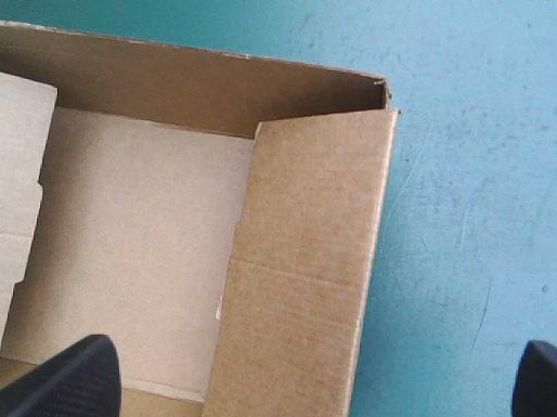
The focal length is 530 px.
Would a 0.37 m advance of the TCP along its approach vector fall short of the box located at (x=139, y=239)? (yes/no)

No.

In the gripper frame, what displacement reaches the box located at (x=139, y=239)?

Move the gripper 0.117 m left, 0.056 m down and 0.230 m forward.

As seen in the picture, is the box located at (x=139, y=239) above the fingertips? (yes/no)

Yes.

